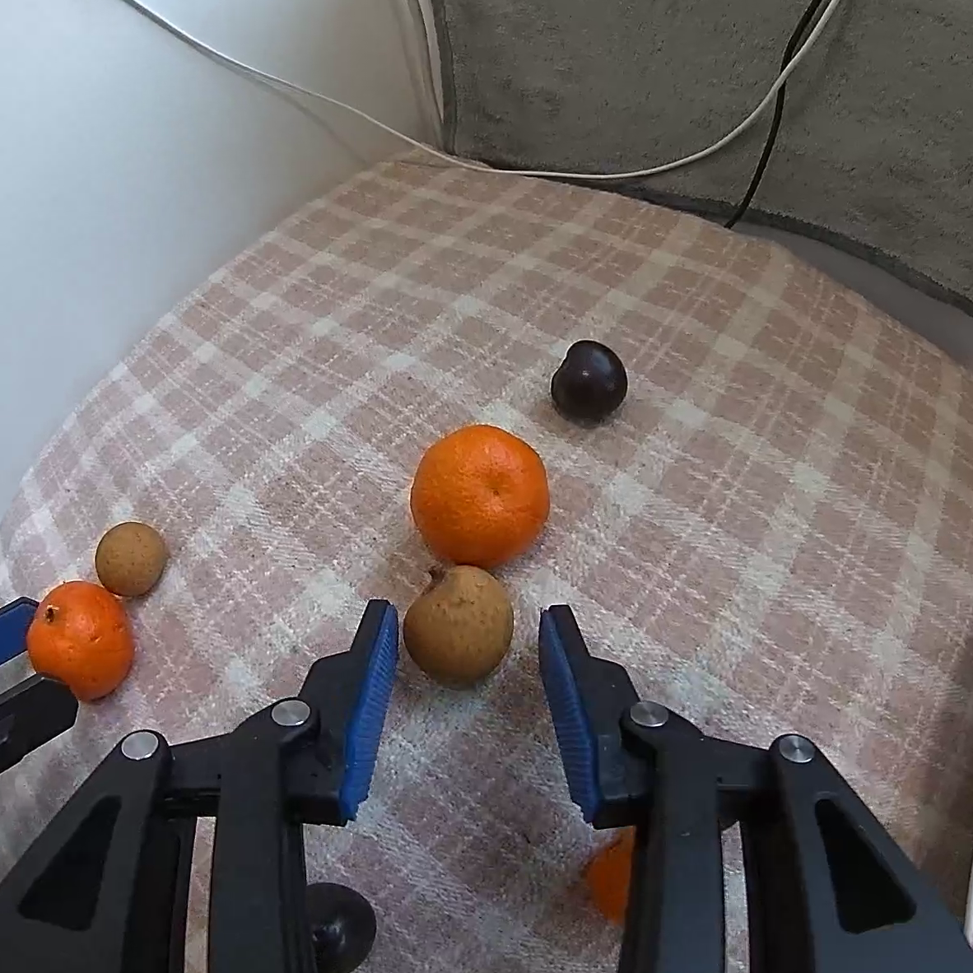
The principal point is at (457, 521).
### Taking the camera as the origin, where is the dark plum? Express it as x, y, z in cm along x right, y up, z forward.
[3.9, 3.4, 15.2]

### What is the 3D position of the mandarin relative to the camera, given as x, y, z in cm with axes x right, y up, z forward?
[0.4, -0.2, 12.3]

